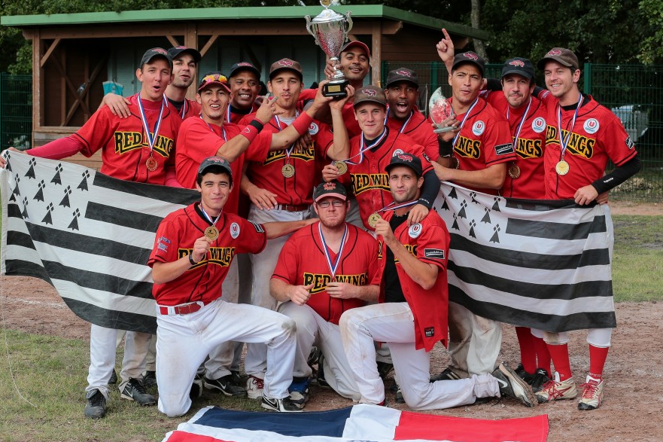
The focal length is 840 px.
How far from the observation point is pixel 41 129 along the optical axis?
70.9ft

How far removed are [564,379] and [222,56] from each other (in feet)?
61.0

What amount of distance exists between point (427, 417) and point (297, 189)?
83.8 inches

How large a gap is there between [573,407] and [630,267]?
5.74m

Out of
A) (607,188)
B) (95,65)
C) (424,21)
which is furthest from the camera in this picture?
(95,65)

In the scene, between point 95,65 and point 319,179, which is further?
point 95,65

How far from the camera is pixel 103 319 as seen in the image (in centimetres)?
635

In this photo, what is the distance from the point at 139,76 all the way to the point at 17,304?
407cm

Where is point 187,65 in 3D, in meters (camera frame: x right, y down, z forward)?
(-1.14, -1.23, 6.69)

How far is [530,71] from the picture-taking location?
21.2ft

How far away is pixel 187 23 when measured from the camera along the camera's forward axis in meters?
20.3

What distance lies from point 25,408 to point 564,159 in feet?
14.4

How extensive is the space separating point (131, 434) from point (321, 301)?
1.75 metres

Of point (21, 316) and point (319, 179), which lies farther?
point (21, 316)

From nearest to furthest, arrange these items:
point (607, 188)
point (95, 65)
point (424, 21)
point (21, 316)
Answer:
1. point (607, 188)
2. point (21, 316)
3. point (424, 21)
4. point (95, 65)

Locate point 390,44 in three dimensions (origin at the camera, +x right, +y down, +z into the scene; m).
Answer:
(1.34, -3.97, 19.06)

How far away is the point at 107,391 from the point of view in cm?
623

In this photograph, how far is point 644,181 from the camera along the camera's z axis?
753 inches

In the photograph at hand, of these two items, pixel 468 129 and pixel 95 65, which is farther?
pixel 95 65

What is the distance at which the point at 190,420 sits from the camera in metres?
5.90

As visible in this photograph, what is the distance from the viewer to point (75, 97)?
23292 millimetres

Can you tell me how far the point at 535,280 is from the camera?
6533 millimetres

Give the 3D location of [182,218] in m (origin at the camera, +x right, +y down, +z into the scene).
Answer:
(-1.09, -0.02, 6.14)
